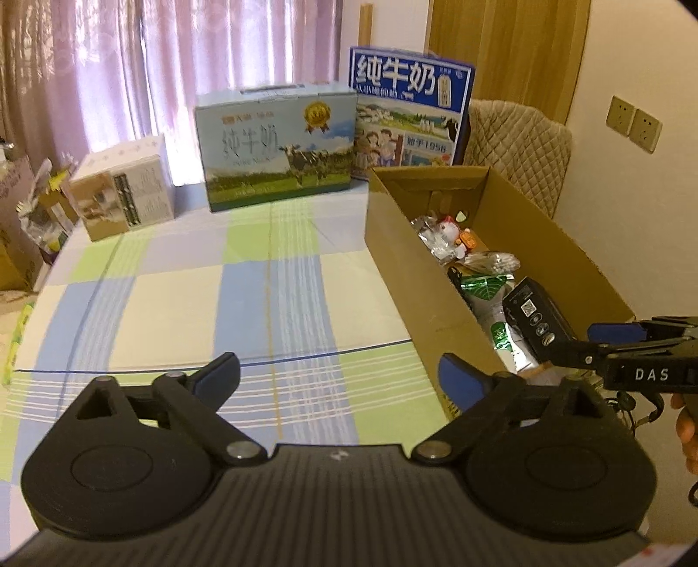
- the small white box at pixel [122, 192] depth from viewpoint (inches): 18
- the light-blue milk carton case at pixel [275, 148] depth from viewpoint (inches): 20
- the checked tablecloth at pixel [175, 305] depth from viewpoint (inches): 16
- the black product box at pixel [530, 312] depth from viewpoint (inches): 13
- the cardboard box at pixel [393, 244] depth from viewpoint (inches): 16
